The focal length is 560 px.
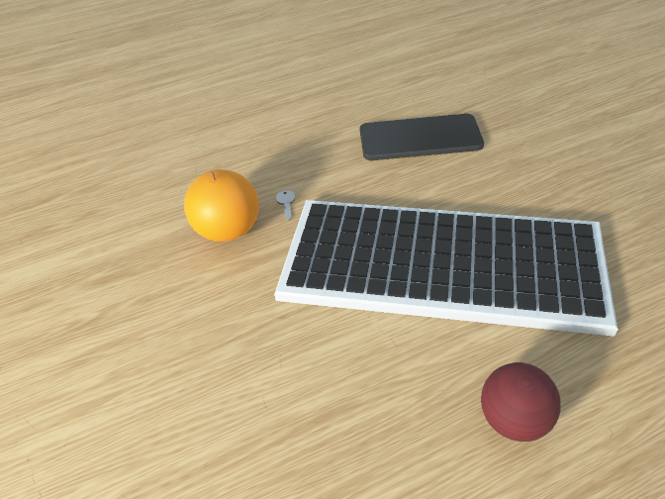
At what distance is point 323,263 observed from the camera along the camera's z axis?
539 millimetres

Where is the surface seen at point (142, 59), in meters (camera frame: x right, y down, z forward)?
(-0.292, -0.293, 0.881)

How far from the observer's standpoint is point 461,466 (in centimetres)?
41.4

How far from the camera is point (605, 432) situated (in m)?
0.421

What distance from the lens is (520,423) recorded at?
38.9 centimetres

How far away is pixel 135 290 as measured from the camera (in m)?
0.559

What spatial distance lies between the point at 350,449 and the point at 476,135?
408 mm

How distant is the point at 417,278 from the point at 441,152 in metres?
0.208

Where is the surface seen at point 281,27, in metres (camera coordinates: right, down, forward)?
(-0.082, -0.362, 0.921)

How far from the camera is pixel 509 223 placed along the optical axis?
555 mm

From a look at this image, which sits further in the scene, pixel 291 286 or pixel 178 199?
pixel 178 199

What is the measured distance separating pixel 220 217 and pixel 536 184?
0.343 metres

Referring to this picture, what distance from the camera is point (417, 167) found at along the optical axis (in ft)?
2.137

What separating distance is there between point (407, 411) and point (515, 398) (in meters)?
0.093

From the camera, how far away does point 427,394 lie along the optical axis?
45.6 cm

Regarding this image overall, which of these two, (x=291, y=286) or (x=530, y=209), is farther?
(x=530, y=209)

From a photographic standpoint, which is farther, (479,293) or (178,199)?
(178,199)

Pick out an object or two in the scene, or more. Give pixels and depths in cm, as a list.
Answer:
- ball (521,402): 38.8 cm
- phone (421,137): 67.7 cm
- key (286,201): 62.6 cm
- keyboard (451,266): 52.7 cm
